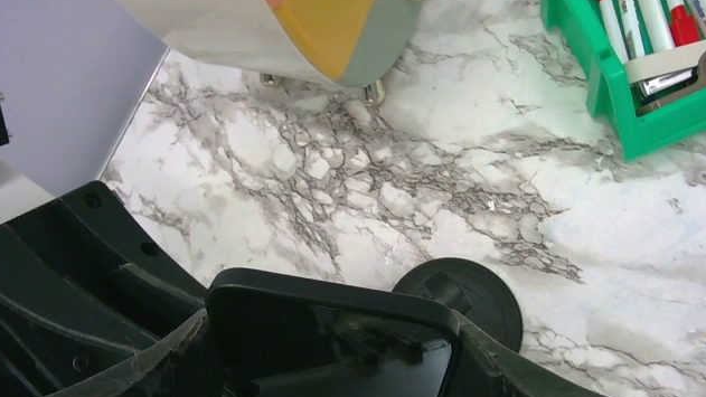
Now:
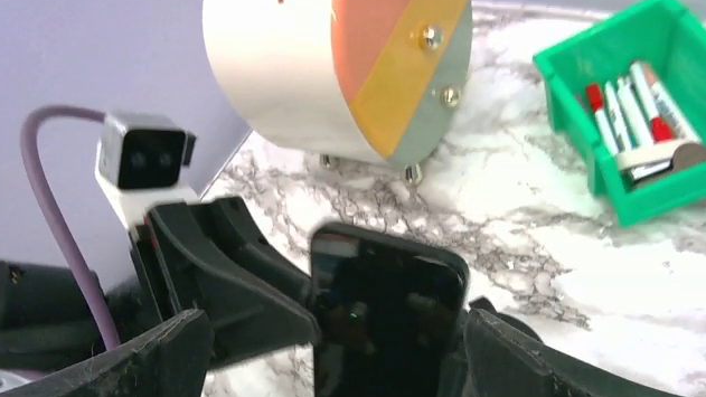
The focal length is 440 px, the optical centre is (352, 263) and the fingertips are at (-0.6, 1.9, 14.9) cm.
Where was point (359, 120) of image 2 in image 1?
[294, 34]
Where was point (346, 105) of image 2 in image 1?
[273, 15]
